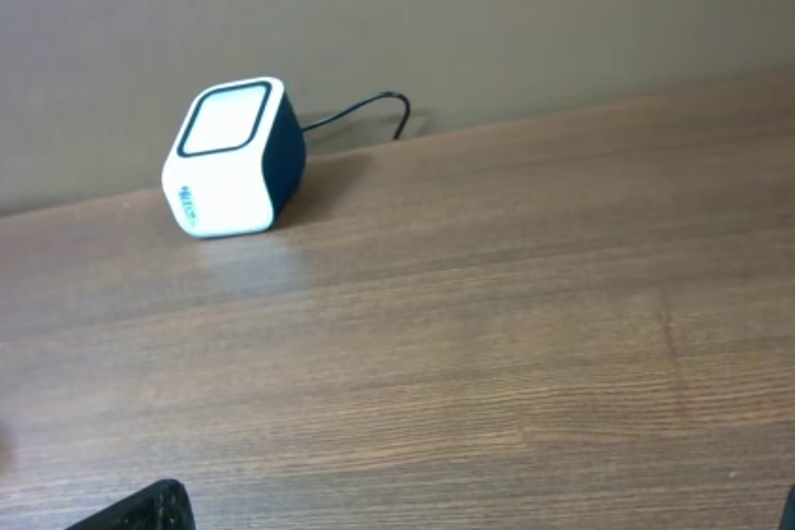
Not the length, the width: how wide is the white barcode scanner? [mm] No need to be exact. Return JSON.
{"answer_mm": 113}
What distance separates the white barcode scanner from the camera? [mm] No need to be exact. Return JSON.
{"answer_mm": 468}
